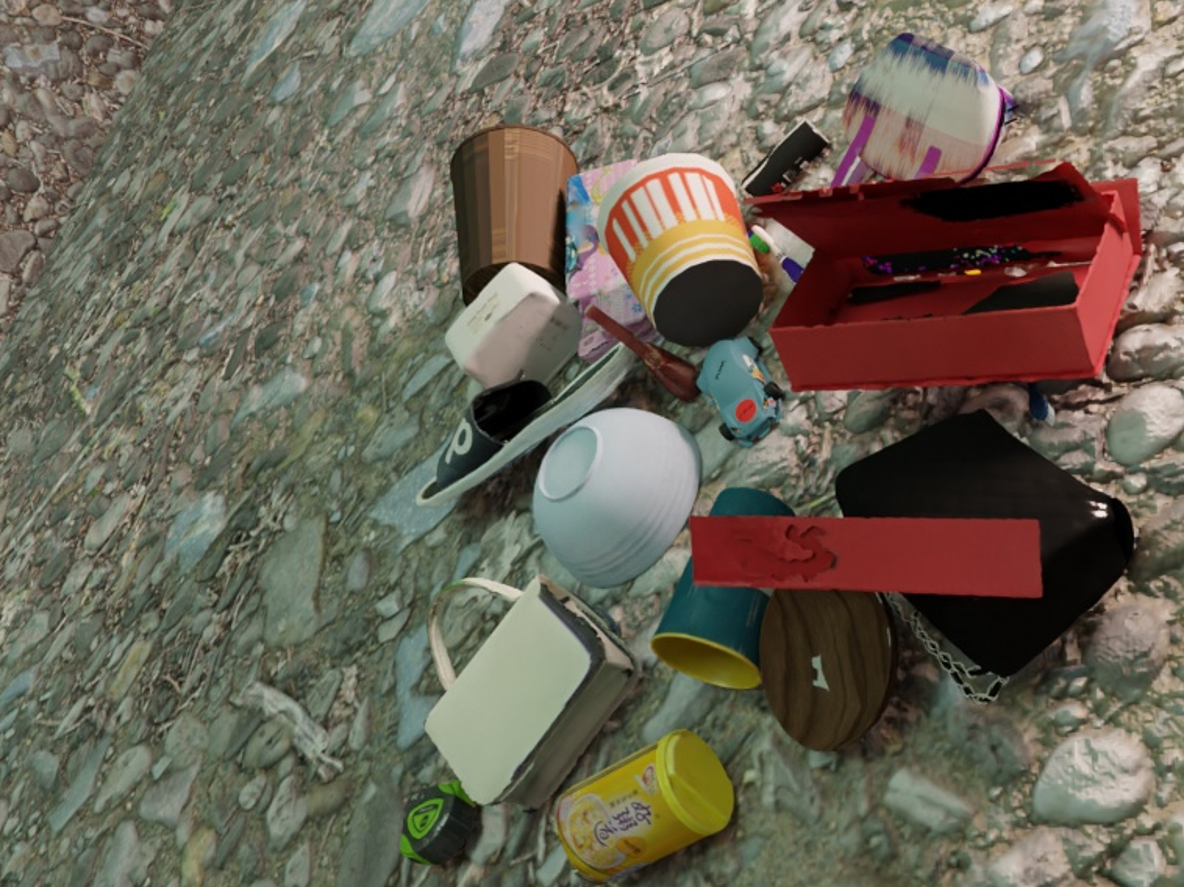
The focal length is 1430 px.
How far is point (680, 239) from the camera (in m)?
1.127
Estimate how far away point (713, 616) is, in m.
0.939
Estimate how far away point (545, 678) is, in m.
1.044
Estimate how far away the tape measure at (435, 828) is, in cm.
108.8
